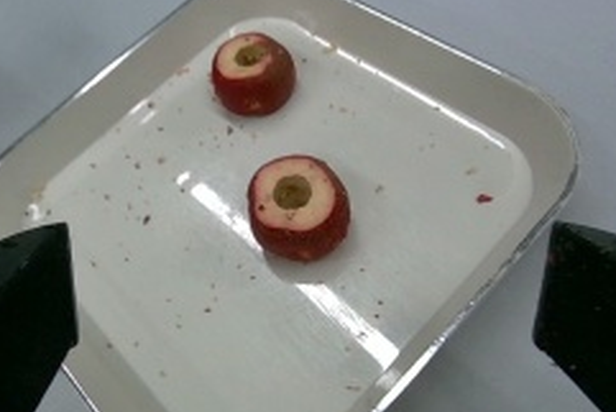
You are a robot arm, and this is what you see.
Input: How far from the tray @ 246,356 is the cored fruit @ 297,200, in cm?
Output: 5cm
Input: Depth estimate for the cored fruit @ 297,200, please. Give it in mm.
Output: 157mm
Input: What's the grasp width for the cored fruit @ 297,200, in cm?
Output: 3cm
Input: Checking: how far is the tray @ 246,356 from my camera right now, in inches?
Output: 6in
